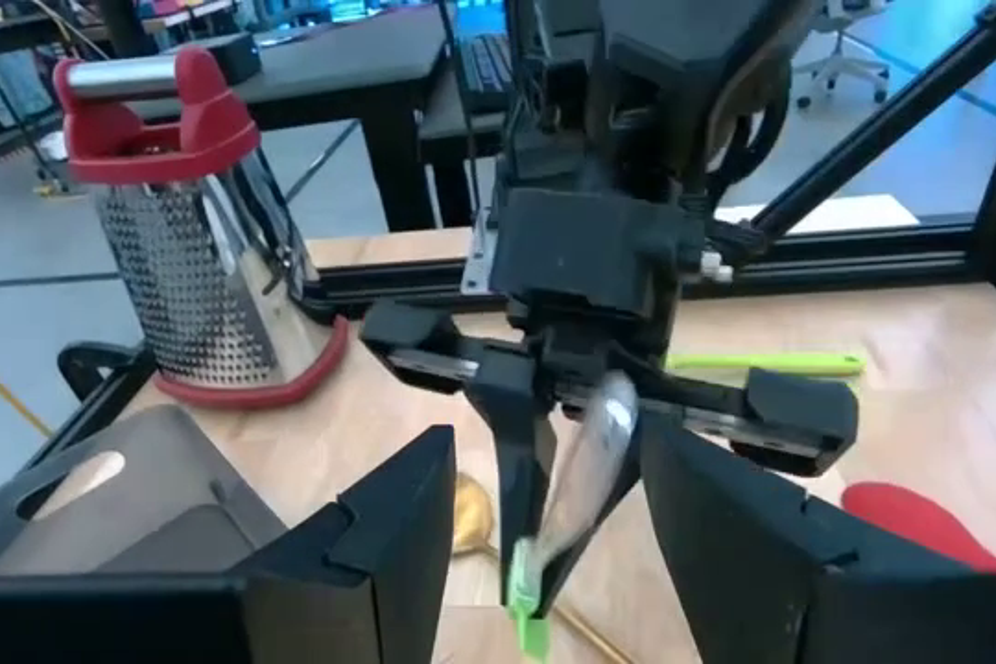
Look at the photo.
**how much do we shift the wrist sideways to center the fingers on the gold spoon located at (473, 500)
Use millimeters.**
20 to the left

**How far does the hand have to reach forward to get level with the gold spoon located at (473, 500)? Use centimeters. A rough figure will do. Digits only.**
20

